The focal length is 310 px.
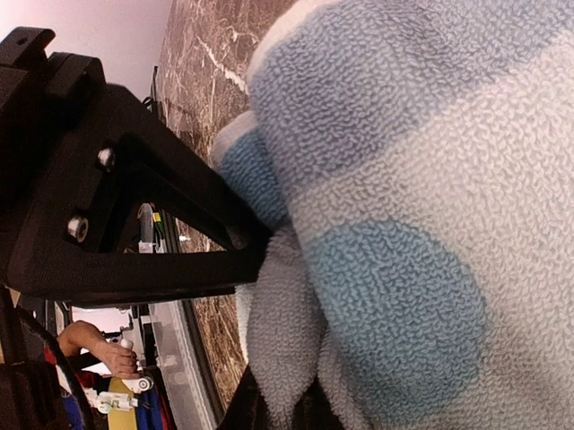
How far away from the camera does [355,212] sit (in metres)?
0.061

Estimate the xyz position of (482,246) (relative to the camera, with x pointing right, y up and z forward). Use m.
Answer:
(0.038, -0.006, 0.049)

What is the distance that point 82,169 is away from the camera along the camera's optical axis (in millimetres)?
67

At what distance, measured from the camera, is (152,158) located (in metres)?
0.084

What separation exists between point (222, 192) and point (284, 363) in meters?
0.051

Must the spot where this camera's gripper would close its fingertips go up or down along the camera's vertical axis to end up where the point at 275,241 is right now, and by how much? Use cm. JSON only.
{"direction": "up", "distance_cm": 4.5}

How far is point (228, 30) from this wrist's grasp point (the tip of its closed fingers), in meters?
0.198

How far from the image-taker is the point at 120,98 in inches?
3.05

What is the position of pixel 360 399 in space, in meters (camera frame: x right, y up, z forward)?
(0.020, -0.045, 0.064)

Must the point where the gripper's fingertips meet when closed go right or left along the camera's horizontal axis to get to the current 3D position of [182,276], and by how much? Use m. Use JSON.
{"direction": "left", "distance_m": 0.025}

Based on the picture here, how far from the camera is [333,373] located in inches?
2.71

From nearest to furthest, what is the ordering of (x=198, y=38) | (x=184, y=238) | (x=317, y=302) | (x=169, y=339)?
(x=317, y=302)
(x=198, y=38)
(x=184, y=238)
(x=169, y=339)

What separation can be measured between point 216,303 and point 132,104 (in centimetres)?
16.7

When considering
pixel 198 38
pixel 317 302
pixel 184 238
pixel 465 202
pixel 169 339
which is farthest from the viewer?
pixel 169 339

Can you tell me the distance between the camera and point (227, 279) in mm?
83

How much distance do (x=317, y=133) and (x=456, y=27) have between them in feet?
0.126

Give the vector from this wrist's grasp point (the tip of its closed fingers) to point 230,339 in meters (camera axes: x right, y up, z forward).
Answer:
(-0.032, -0.031, 0.099)

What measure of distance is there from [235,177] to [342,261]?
4.2 centimetres

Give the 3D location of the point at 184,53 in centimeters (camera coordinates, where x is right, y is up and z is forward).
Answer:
(-10.3, 17.8, 29.4)

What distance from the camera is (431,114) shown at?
0.051 m

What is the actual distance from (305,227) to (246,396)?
0.046m

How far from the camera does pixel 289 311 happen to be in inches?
2.94

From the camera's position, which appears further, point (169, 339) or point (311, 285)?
point (169, 339)

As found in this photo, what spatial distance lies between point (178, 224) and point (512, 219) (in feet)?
1.019

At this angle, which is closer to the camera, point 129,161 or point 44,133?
point 44,133

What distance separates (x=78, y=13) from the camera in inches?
15.55
